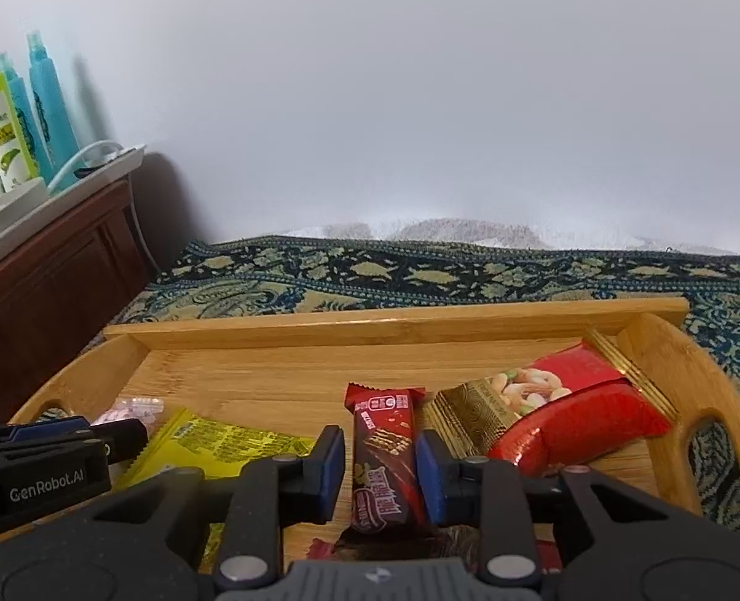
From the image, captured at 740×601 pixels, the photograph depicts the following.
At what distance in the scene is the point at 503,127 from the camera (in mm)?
363

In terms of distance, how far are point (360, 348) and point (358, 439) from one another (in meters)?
0.107

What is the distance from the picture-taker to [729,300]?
238 mm

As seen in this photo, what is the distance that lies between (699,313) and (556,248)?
16.0 centimetres

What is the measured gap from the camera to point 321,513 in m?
0.090

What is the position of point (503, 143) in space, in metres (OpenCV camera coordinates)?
(0.114, -0.137, 0.372)

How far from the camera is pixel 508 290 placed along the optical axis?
29.5 centimetres

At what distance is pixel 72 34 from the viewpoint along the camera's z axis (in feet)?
1.360

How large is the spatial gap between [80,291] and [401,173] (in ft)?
1.083

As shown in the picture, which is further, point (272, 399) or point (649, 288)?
point (649, 288)

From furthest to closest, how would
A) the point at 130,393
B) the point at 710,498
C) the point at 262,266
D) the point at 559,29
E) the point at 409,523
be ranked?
the point at 262,266 → the point at 559,29 → the point at 130,393 → the point at 710,498 → the point at 409,523

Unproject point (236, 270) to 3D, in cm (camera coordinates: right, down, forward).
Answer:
(-12.1, -2.8, 40.5)

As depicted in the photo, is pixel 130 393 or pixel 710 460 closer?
pixel 710 460

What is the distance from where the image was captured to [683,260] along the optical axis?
303 millimetres

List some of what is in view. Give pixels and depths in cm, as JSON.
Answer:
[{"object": "bamboo tray", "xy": [396, 321], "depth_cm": 24.2}, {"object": "dark red chocolate bar", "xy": [385, 456], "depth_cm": 13.6}, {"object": "yellow packet", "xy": [219, 441], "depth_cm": 19.0}]

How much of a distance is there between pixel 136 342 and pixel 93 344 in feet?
0.417

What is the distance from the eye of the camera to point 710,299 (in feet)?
0.803

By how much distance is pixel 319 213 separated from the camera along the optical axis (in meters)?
0.465
